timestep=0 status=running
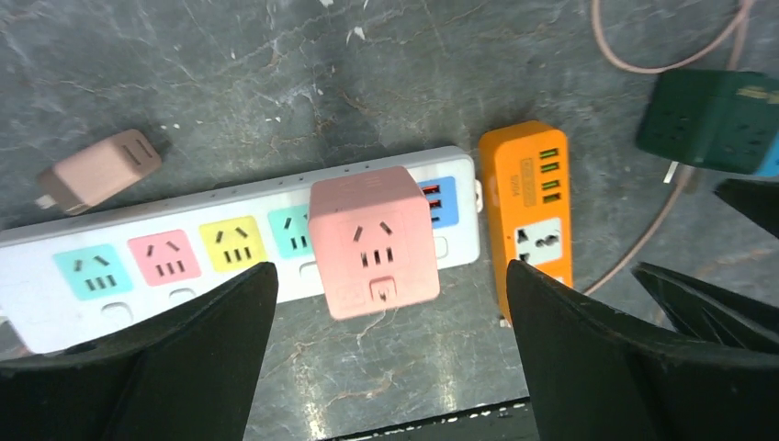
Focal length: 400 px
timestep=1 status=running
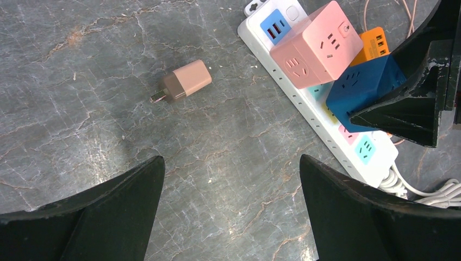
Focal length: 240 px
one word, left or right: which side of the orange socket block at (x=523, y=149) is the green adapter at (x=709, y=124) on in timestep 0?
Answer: right
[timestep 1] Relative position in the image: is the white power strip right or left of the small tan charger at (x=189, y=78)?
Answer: right
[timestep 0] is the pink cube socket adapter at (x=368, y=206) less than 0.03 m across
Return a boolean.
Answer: false
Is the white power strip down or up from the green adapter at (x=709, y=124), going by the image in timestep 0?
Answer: down
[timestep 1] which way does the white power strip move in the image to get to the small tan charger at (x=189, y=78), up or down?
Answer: up
